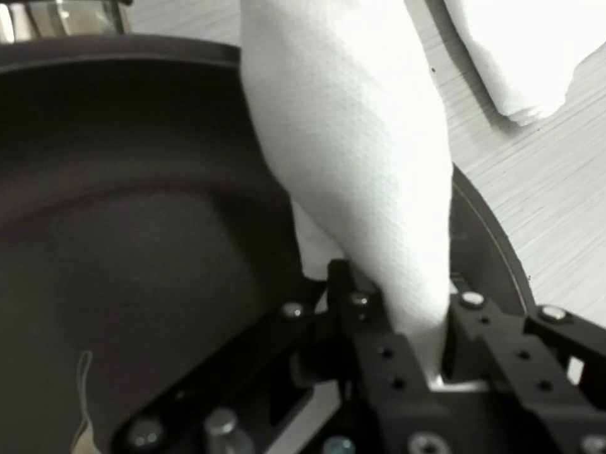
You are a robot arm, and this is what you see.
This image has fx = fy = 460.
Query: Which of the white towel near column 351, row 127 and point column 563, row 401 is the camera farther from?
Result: The farther one is the white towel near column 351, row 127.
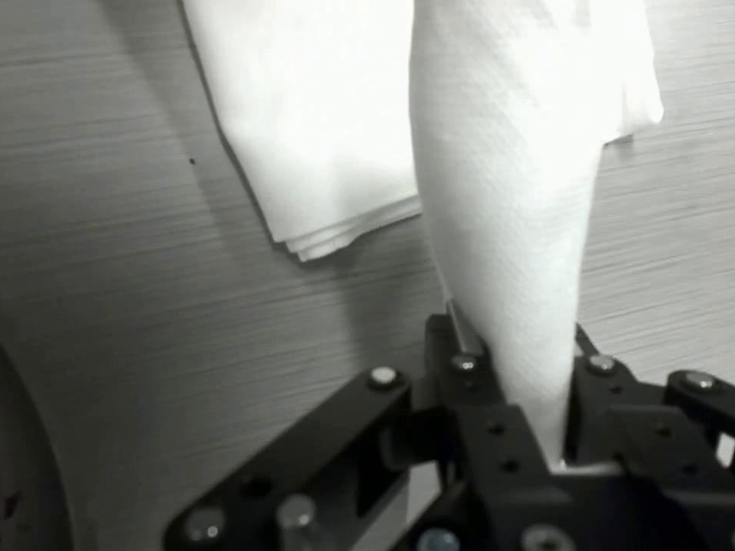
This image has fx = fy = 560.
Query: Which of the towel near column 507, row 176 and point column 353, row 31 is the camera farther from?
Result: The farther one is point column 353, row 31.
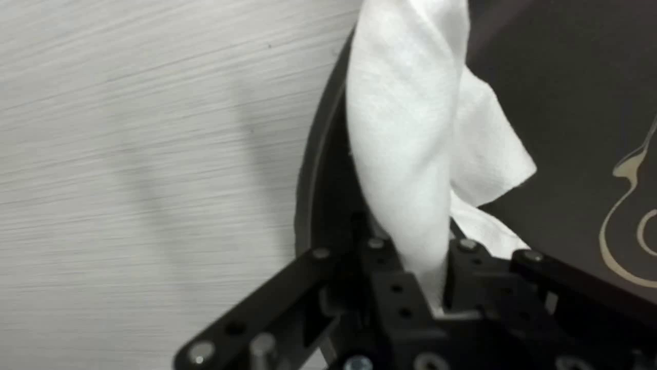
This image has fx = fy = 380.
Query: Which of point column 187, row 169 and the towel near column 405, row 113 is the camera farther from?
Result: The farther one is point column 187, row 169.
